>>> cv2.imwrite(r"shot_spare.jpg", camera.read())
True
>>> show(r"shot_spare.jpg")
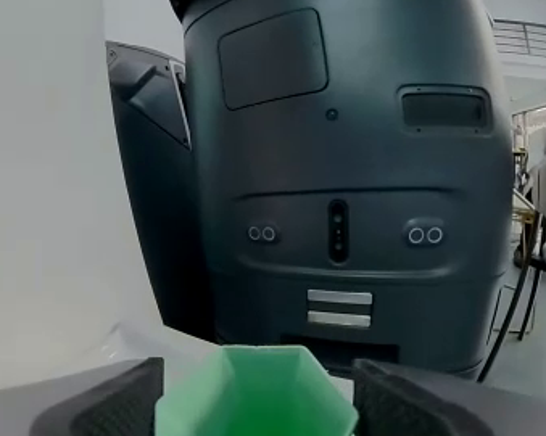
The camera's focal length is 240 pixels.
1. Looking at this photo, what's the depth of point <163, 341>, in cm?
~19.0cm
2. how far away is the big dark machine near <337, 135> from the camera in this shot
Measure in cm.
~30.5cm
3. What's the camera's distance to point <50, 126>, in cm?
~16.6cm
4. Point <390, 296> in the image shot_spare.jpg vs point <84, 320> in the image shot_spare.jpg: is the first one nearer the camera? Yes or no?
No
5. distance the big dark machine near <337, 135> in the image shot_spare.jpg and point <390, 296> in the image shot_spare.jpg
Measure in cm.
~23.7cm
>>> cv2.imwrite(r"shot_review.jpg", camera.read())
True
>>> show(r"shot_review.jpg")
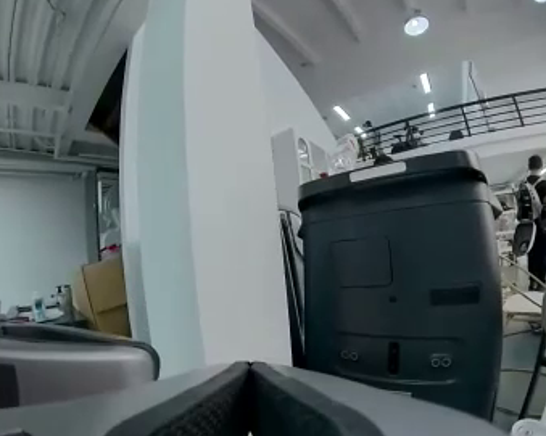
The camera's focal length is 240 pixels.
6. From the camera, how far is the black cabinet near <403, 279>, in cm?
~53.6cm
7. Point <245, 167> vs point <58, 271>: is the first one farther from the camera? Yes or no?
No
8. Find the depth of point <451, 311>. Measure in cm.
~47.1cm
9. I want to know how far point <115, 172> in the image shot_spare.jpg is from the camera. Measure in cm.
~23.3cm
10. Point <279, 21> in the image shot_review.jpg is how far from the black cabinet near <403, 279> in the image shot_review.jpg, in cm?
~617.0cm
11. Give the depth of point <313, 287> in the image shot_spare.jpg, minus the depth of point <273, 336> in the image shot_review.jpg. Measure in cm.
-10.9cm
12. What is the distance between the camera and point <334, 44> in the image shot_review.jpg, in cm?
~538.8cm
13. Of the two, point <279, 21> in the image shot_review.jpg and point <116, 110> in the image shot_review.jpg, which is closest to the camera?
Point <116, 110> in the image shot_review.jpg
